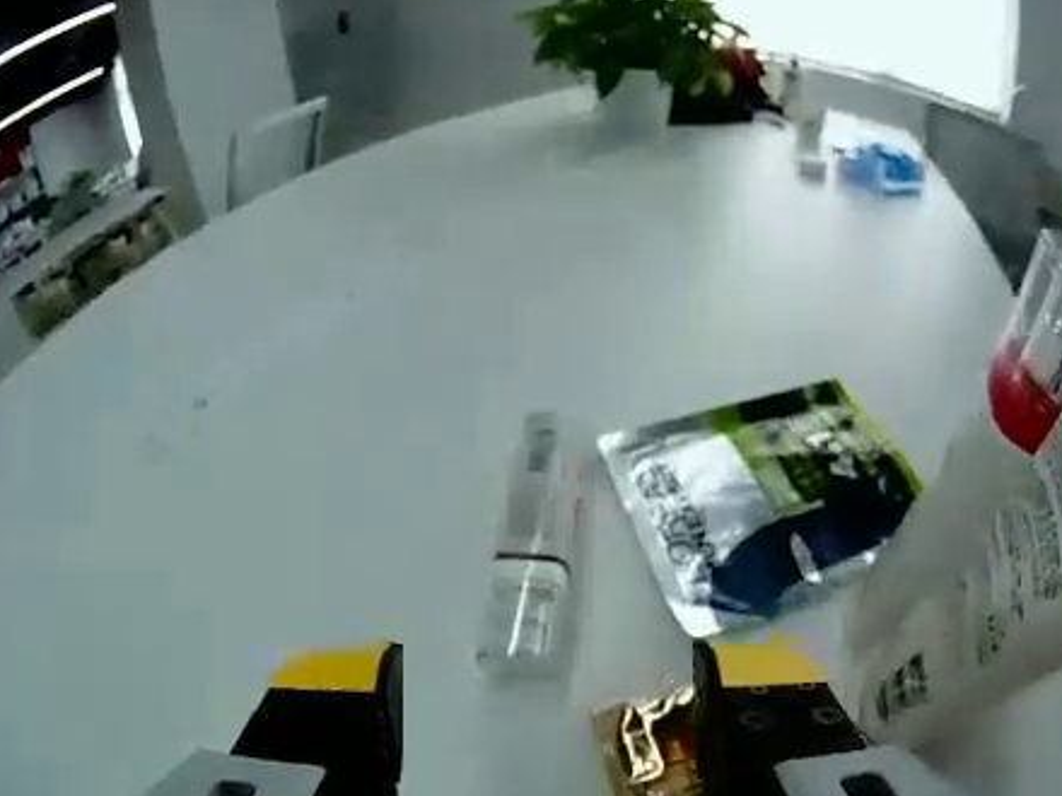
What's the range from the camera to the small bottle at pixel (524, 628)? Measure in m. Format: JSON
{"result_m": 0.174}
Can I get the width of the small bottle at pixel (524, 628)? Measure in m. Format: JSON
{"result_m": 0.030}
